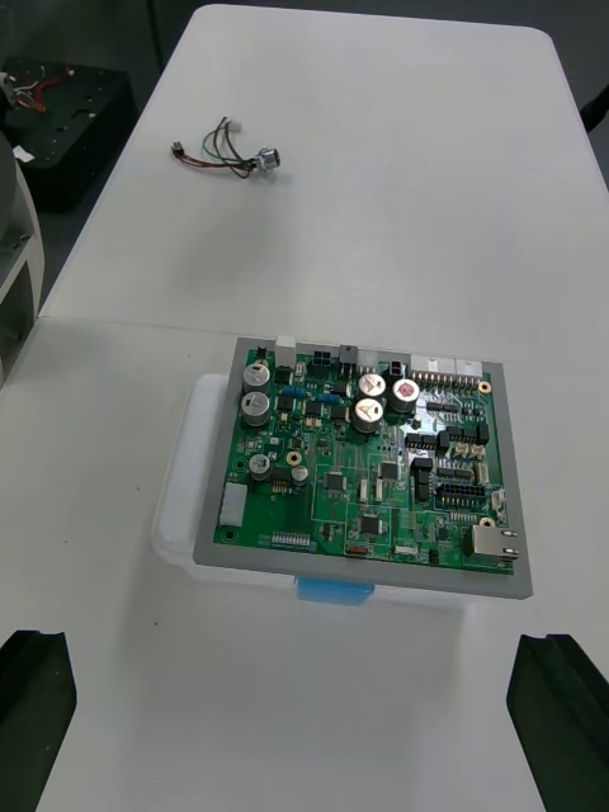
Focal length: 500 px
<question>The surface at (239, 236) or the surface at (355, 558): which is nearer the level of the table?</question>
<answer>the surface at (239, 236)</answer>
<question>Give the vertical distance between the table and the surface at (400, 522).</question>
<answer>about 14.3 centimetres</answer>
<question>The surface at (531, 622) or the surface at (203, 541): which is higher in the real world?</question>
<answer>the surface at (203, 541)</answer>
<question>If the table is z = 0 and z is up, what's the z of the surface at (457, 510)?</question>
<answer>about 14.4 centimetres</answer>
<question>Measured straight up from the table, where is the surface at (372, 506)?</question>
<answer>about 14.3 centimetres</answer>
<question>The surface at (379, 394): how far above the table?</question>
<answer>about 16.2 centimetres</answer>
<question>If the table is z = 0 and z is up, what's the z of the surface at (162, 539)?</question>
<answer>about 10.0 centimetres</answer>
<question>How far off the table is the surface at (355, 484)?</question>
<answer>about 14.4 centimetres</answer>
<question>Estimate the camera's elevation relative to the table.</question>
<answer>about 42.9 centimetres</answer>
